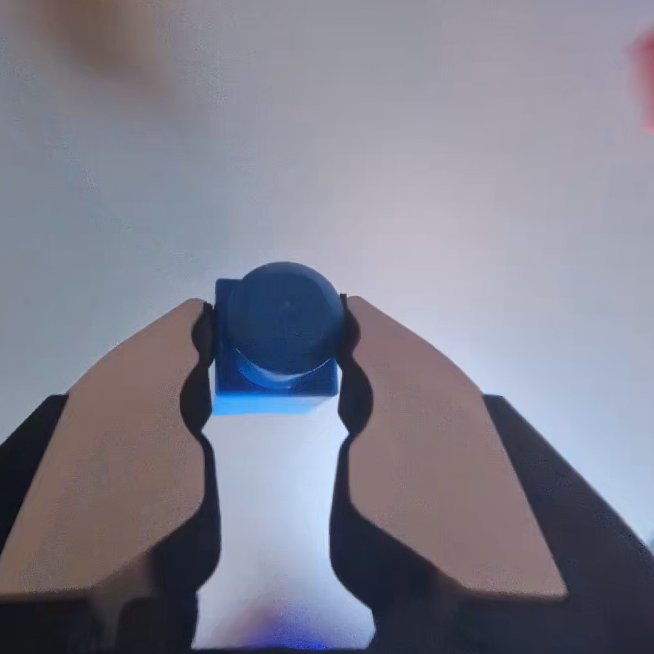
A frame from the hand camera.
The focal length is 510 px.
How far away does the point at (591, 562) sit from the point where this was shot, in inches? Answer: The camera is 2.7in from the point at (591, 562).
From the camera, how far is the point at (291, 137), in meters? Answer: The camera is 0.191m from the point at (291, 137).
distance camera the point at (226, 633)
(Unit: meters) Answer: The depth is 0.294m.
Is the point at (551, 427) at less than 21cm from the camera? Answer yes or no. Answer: no
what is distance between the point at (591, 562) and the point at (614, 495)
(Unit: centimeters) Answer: Roughly 28.4cm.
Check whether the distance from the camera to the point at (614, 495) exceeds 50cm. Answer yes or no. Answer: no
